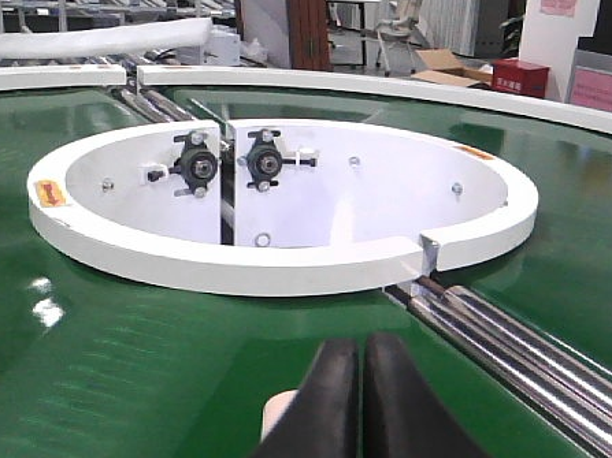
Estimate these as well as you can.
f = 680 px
Is it the case that the spot at pixel [54, 419] is closer to the camera than the spot at pixel [3, 311]?
Answer: Yes.
Less than 10 inches between the lens and the spot at pixel [474, 342]?
Answer: No.
In this picture, how far from the camera is the spot at pixel [537, 342]?
Answer: 23.1 inches.
How far are the spot at pixel [474, 342] and the spot at pixel [243, 331] from each other?
Answer: 7.9 inches.
At what distance from the camera does the spot at pixel [533, 298] appear?
Answer: 26.3 inches.
So which is further, the spot at pixel [243, 331] or the spot at pixel [238, 43]?
Answer: The spot at pixel [238, 43].
How long would a straight line from the spot at pixel [54, 419] to the spot at pixel [537, 342] be?
Answer: 15.3 inches.
